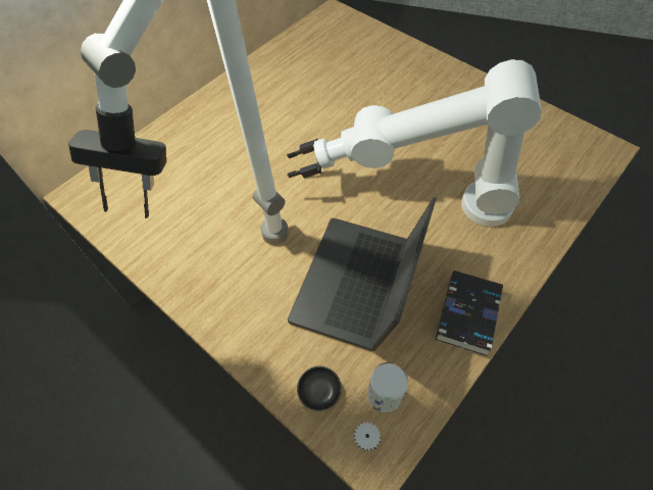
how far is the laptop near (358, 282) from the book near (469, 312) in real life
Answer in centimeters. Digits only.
26.4
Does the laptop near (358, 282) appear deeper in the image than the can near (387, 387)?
yep
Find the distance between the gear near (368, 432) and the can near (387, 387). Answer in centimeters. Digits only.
11.8
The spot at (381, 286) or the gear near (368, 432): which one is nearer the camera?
gear near (368, 432)
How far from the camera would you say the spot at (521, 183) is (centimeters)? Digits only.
133.8
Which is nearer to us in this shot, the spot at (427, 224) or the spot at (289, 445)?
spot at (427, 224)
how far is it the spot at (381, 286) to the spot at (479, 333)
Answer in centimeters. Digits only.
24.4
